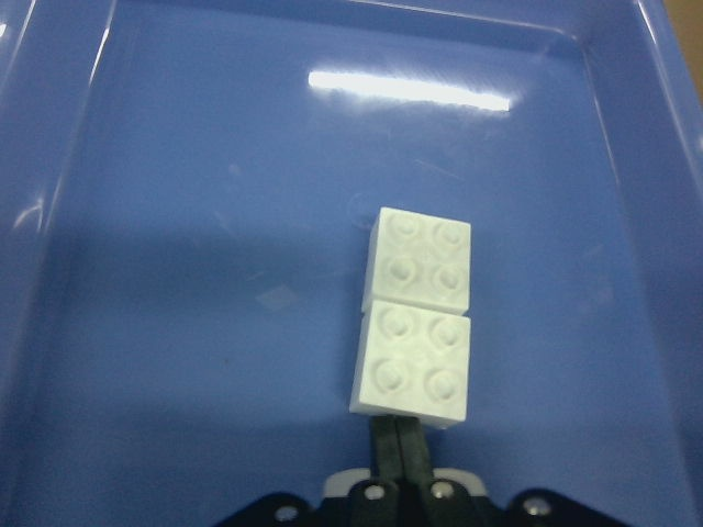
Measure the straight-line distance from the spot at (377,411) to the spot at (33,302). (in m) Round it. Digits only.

0.11

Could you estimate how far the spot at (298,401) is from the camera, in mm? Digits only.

161

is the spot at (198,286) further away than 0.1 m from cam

yep

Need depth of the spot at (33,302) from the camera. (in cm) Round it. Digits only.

16

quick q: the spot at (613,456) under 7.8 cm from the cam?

nope

